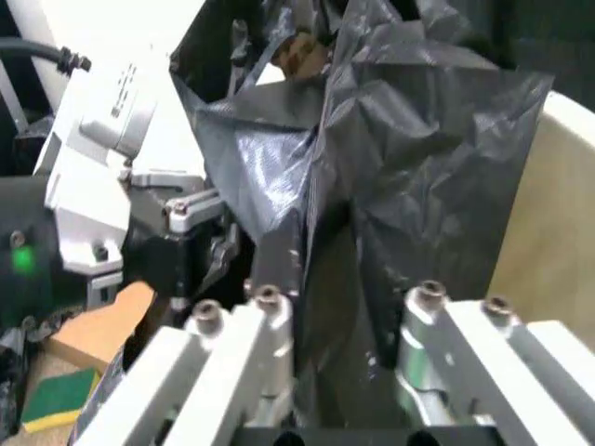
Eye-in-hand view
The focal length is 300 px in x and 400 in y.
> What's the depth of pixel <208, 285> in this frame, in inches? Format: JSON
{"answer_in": 6.9}
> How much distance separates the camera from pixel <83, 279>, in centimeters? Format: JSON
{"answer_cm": 13.4}
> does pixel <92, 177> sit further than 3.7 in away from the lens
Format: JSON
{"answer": true}
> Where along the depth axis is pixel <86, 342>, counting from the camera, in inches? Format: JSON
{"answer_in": 23.4}
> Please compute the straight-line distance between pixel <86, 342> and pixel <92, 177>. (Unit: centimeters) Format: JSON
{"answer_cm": 58.6}
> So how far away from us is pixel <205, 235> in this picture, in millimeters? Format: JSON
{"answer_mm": 163}
